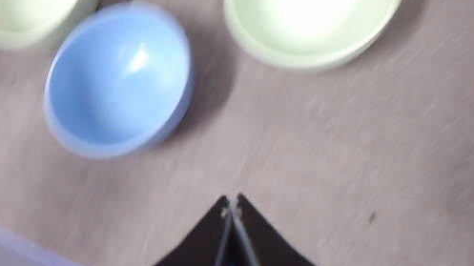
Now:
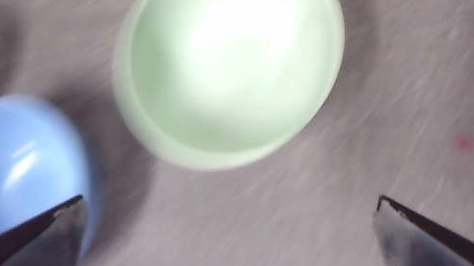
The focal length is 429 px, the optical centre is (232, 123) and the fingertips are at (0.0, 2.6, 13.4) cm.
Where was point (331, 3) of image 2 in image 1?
out of view
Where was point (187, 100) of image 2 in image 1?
[272, 28]
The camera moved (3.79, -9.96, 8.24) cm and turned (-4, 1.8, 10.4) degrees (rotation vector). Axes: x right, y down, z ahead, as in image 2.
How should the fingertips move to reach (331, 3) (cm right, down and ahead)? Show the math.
In image 1: out of view, so can't triangulate
Depth by eye: about 24.9 cm
Right of the camera = (x - centre x) * depth / focal length = (331 - 232) * 24.9 / 429 = 5.7 cm
Down from the camera = (y - centre y) * depth / focal length = (3 - 123) * 24.9 / 429 = -7.0 cm
From the fingertips = (right, down, depth) - fingertips = (5.7, -7.0, 24.9) - (0.0, 2.6, 13.4) = (5.7, -9.6, 11.5) cm
Between the fingers? no
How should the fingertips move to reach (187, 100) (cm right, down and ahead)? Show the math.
In image 1: (272, 28)
Lens distortion: small
Corrected for the turn = (272, 28) rotated by (4, -1.8, -10.4) degrees = (238, -8)
Disparity in y = -8 - 100 = -108 px
Pixels from centre = -8 - 123 = -131 px
Depth = (focal length * move down - pixels from centre * move ahead) / disparity = (429 * (-9.96) - (-131) * 8.24) / (-108) = (-4272.84 - (-1079.44)) / (-108) = -3193.4 / (-108) = 29.6 cm
Right of the camera = (x - centre x) * depth / focal length = (187 - 232) * 29.6 / 429 = -3.1 cm
Down from the camera = (y - centre y) * depth / focal length = (100 - 123) * 29.6 / 429 = -1.6 cm
From the fingertips = (right, down, depth) - fingertips = (-3.1, -1.6, 29.6) - (0.0, 2.6, 13.4) = (-3.1, -4.2, 16.2) cm
Between the fingers? no
